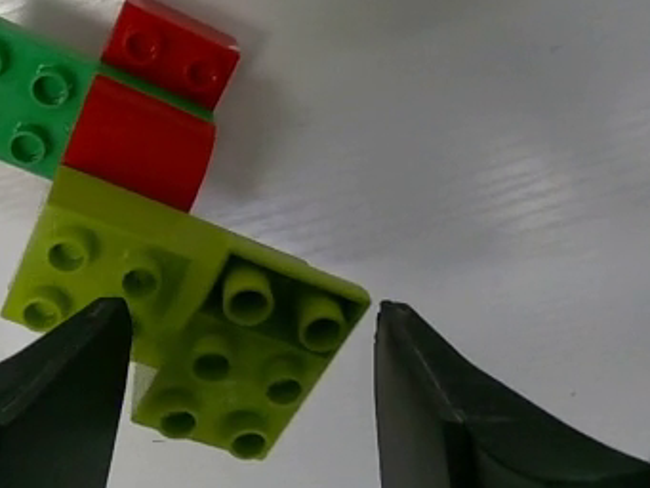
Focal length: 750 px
**Give me the depth of pixel (x=20, y=136). (in cm) A rough figure will do.**
18cm.

**Which is closer to where the photo was taken from, pixel (x=256, y=391) or pixel (x=584, y=330)?**
Pixel (x=256, y=391).

**Depth estimate for pixel (x=325, y=92), please. (in cm) A rough figure will do.**
21cm.

**Distance of pixel (x=527, y=132) from the lens (cm)? A rough figure will do.**
22cm.

**What's the distance to pixel (x=527, y=100) from the camera position (cm)? A rough figure will do.**
22cm.

